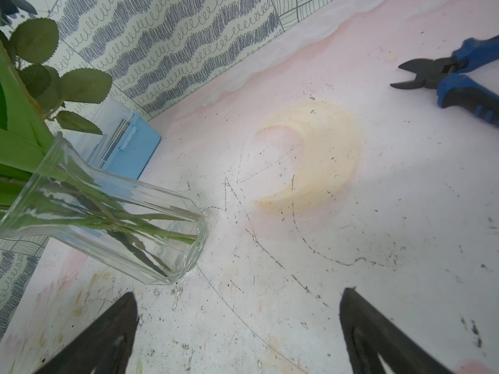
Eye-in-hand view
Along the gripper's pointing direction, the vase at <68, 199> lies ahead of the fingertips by 89 mm.
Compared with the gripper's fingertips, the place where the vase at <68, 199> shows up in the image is higher.
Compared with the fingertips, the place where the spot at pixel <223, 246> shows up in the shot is higher.
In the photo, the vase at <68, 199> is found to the left of the gripper.
